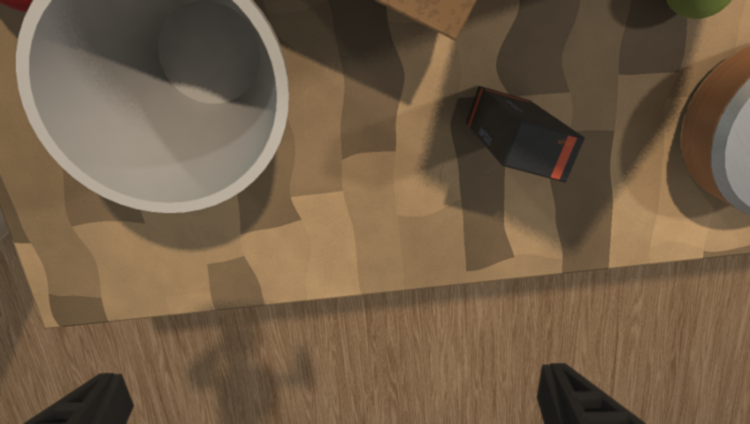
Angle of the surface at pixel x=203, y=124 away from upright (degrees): 13
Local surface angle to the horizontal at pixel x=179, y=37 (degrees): 0
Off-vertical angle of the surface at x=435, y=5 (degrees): 90
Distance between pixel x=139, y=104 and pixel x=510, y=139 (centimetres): 15.4
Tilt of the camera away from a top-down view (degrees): 23
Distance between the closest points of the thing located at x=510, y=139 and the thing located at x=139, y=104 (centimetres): 8.7
